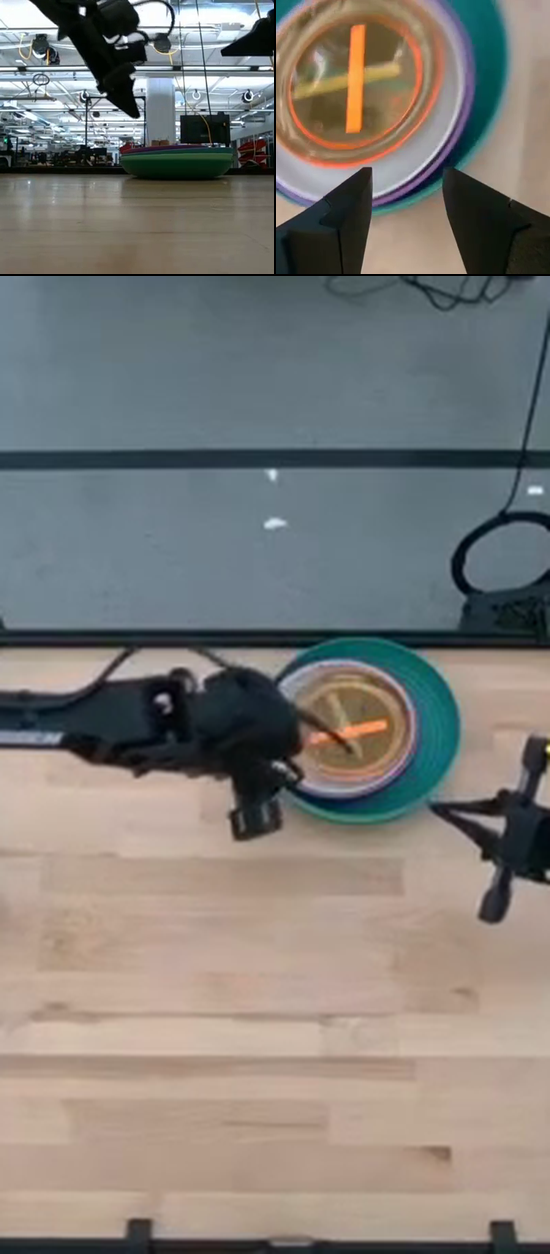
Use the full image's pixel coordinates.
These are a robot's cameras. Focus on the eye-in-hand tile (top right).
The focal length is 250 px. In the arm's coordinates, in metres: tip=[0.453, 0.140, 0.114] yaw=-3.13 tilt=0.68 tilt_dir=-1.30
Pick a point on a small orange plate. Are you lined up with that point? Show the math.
Small orange plate: pixel (331, 114)
Going straight down, the gripper lands at: (420, 194)
Error right in the picture ≈ -0.071 m
Error up in the picture ≈ 0.066 m
Picture right, in the arm's axes = (cos(yaw), sin(yaw)) = (cos(-3.13), sin(-3.13)) = (-1.000, -0.012)
Picture up, in the arm's axes = (-sin(yaw), cos(yaw)) = (0.012, -1.000)
Move = error right · picture right + error up · picture up = -0.071 · (-1.000, -0.012) + 0.066 · (0.012, -1.000) = (0.072, -0.065) m
Target = tip + move = (0.453, 0.140) + (0.072, -0.065) = (0.525, 0.075) m
Length of the move = √(0.072² + (-0.065)²) = 0.097 m
Lined up (within 0.02 m)? 0.097 ≥ 0.02, so no
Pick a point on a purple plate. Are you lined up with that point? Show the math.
Purple plate: pixel (462, 114)
Going straight down, the gripper lands at: (420, 194)
Error right in the picture ≈ 0.033 m
Error up in the picture ≈ 0.053 m
Picture right, in the arm's axes = (cos(yaw), sin(yaw)) = (cos(-3.13), sin(-3.13)) = (-1.000, -0.012)
Picture up, in the arm's axes = (-sin(yaw), cos(yaw)) = (0.012, -1.000)
Move = error right · picture right + error up · picture up = 0.033 · (-1.000, -0.012) + 0.053 · (0.012, -1.000) = (-0.032, -0.053) m
Target = tip + move = (0.453, 0.140) + (-0.032, -0.053) = (0.421, 0.087) m
Length of the move = √((-0.032)² + (-0.053)²) = 0.062 m
Lined up (within 0.02 m)? 0.062 ≥ 0.02, so no
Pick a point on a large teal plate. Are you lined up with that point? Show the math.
Large teal plate: pixel (487, 69)
Going straight down, the gripper lands at: (420, 194)
Error right in the picture ≈ 0.055 m
Error up in the picture ≈ 0.093 m
Picture right, in the arm's axes = (cos(yaw), sin(yaw)) = (cos(-3.13), sin(-3.13)) = (-1.000, -0.012)
Picture up, in the arm's axes = (-sin(yaw), cos(yaw)) = (0.012, -1.000)
Move = error right · picture right + error up · picture up = 0.055 · (-1.000, -0.012) + 0.093 · (0.012, -1.000) = (-0.054, -0.094) m
Target = tip + move = (0.453, 0.140) + (-0.054, -0.094) = (0.399, 0.046) m
Length of the move = √((-0.054)² + (-0.094)²) = 0.108 m
Lined up (within 0.02 m)? 0.108 ≥ 0.02, so no
